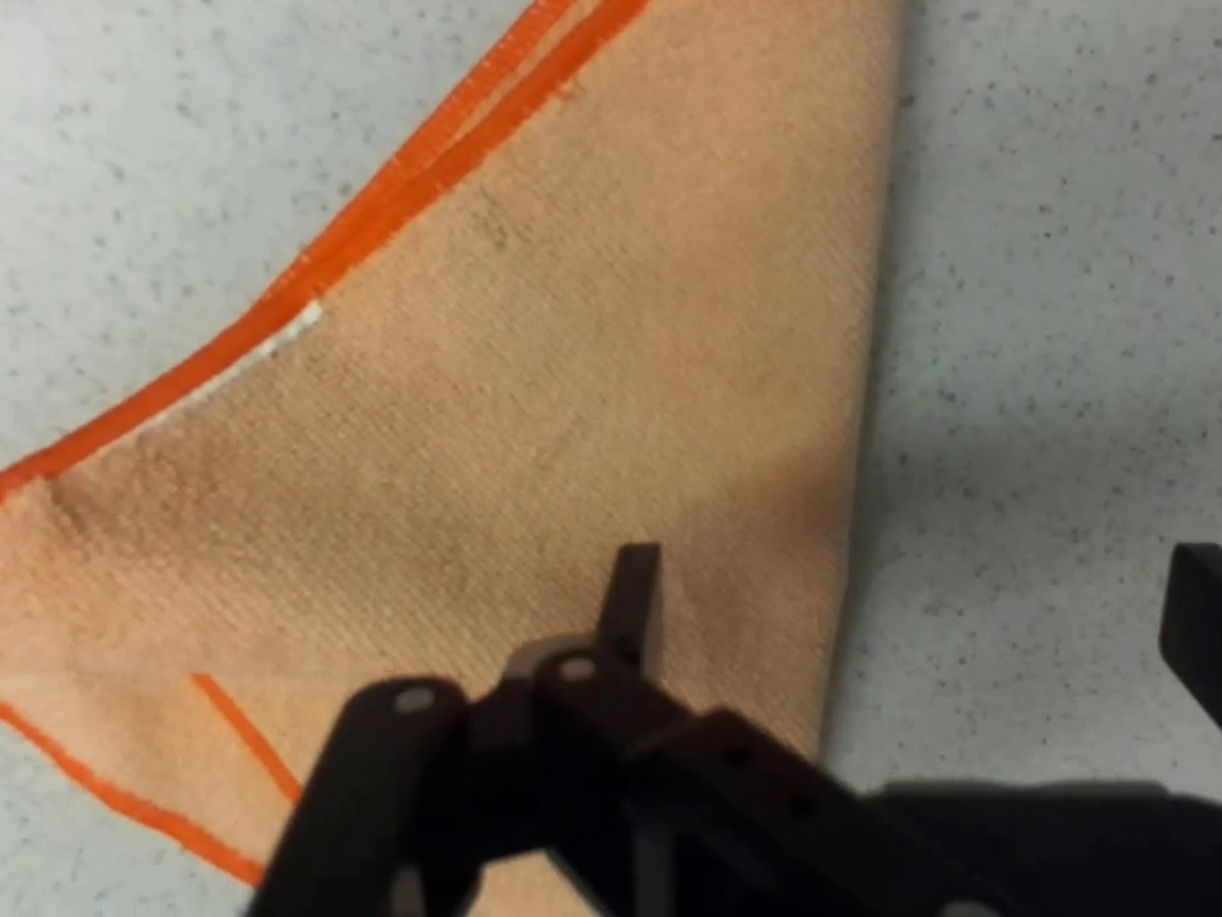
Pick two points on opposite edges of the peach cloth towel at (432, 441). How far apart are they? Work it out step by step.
Physical span ≈ 16.6 cm
Edge pixels: (60, 441), (859, 441)
Span in pixels = 859 - 60 = 799 px
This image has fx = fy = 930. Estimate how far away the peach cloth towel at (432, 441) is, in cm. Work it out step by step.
Depth = focal length · physical span / span in pixels = 930 · 16.6 / 799 = 19.3 cm
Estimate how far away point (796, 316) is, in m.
0.20
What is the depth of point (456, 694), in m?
0.11
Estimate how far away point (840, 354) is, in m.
0.20
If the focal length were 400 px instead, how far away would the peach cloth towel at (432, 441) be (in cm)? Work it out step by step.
Depth = focal length · physical span / span in pixels = 400 · 16.6 / 799 = 8.3 cm
